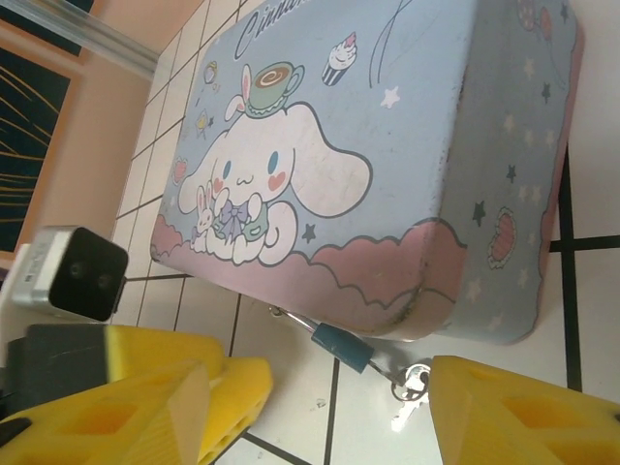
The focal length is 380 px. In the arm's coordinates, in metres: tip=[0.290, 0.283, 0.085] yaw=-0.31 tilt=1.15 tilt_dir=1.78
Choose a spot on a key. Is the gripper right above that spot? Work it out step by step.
Key: at (417, 375)
Spot straight below the gripper: (318, 377)
Error right in the picture ≈ -0.020 m, ignoring height (the point only appears right of the landing spot because of the viewpoint)
Error up in the picture ≈ 0.007 m
Picture right, in the arm's axes = (cos(yaw), sin(yaw)) = (cos(-0.31), sin(-0.31)) = (0.952, -0.305)
Picture up, in the arm's axes = (-sin(yaw), cos(yaw)) = (0.305, 0.952)
Move = error right × picture right + error up × picture up = -0.020 × (0.952, -0.305) + 0.007 × (0.305, 0.952) = (-0.017, 0.013) m
New position = tip + move = (0.290, 0.283) + (-0.017, 0.013) = (0.273, 0.296) m
Distance to move = √((-0.017)² + 0.013²) = 0.021 m
Lined up (within 0.02 m)? 0.021 ≥ 0.02, so no
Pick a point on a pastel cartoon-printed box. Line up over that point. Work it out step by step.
Pastel cartoon-printed box: at (364, 179)
Spot straight below the gripper: (318, 377)
Error right in the picture ≈ 0.022 m
Error up in the picture ≈ 0.045 m
Picture right, in the arm's axes = (cos(yaw), sin(yaw)) = (cos(-0.31), sin(-0.31)) = (0.952, -0.305)
Picture up, in the arm's axes = (-sin(yaw), cos(yaw)) = (0.305, 0.952)
Move = error right × picture right + error up × picture up = 0.022 × (0.952, -0.305) + 0.045 × (0.305, 0.952) = (0.035, 0.036) m
New position = tip + move = (0.290, 0.283) + (0.035, 0.036) = (0.325, 0.319) m
Distance to move = √(0.035² + 0.036²) = 0.050 m
Already lined up (within 0.02 m)? 0.050 ≥ 0.02, so no
